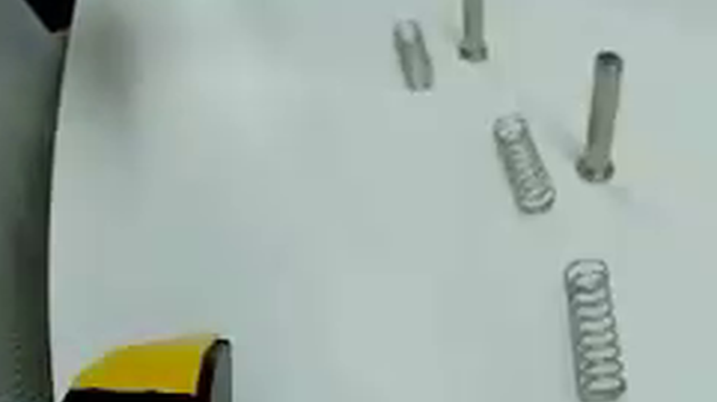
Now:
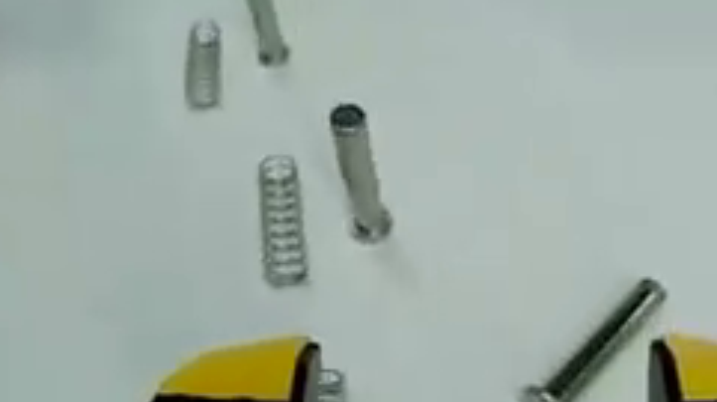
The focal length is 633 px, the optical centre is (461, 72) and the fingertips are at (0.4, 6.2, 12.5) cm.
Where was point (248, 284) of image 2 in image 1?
[497, 213]
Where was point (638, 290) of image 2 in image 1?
out of view
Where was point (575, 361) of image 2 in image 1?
out of view
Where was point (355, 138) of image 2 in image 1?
[611, 80]
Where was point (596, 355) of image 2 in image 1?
out of view
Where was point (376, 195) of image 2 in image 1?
[608, 142]
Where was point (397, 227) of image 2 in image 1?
[618, 172]
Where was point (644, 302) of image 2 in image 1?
out of view
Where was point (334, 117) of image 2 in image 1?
[597, 60]
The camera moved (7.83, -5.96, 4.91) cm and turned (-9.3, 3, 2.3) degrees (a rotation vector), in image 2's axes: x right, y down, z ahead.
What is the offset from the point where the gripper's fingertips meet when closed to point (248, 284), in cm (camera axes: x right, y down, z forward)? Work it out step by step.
In image 1: (497, 213)
Lens distortion: too large to triangulate
Depth by eye ≈ 20.6 cm
Right of the camera ≈ -7.5 cm
Down from the camera ≈ 7.5 cm
Offset = (right, down, depth) - fingertips = (-7.5, 7.5, 20.6) - (0.4, 6.2, 12.5) = (-7.9, 1.3, 8.1) cm
Would the fingertips close on that exact spot? no
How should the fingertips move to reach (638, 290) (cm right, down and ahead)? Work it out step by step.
In image 1: out of view, so can't triangulate
Depth by eye ≈ 19.3 cm
Right of the camera ≈ 5.8 cm
Down from the camera ≈ 7.2 cm
Offset = (right, down, depth) - fingertips = (5.8, 7.2, 19.3) - (0.4, 6.2, 12.5) = (5.4, 1.0, 6.8) cm
Would the fingertips close on that exact spot? no
